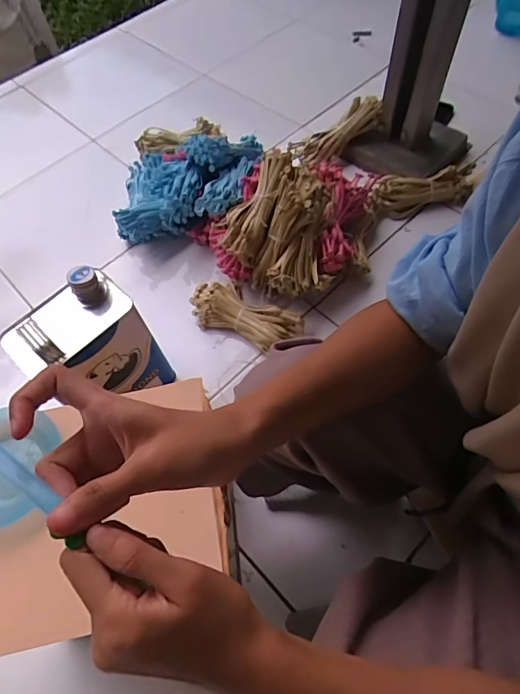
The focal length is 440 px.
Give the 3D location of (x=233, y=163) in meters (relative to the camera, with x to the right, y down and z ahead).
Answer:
(-0.053, -0.364, 0.868)

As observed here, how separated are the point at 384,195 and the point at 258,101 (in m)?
0.604

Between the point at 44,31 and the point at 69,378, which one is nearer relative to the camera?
the point at 69,378

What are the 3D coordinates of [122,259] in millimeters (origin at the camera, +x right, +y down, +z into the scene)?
(-299, -191, 950)

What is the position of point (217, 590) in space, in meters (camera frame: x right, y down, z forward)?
(-0.021, 0.120, 0.216)

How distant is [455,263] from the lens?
302mm

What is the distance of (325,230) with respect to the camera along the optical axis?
2.496 feet

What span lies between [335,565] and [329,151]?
0.813 meters

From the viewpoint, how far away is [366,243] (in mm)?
886

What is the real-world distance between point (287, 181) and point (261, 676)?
68.3 cm

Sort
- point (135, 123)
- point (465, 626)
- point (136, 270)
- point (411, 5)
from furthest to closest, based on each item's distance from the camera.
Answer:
point (135, 123) → point (136, 270) → point (411, 5) → point (465, 626)

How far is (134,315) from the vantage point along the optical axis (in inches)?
23.92

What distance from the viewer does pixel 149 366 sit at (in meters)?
0.706

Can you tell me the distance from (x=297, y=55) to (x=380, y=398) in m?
1.232

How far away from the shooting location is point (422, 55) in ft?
2.637

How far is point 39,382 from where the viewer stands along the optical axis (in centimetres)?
23.1

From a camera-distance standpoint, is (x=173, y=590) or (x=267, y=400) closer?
(x=173, y=590)

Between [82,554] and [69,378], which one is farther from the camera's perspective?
[69,378]

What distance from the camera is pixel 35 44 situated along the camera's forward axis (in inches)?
57.21

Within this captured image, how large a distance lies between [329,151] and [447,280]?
2.479 feet

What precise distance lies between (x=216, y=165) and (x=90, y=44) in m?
0.825

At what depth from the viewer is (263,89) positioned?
1.245 m

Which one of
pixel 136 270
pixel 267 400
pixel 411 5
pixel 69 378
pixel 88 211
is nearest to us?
pixel 69 378
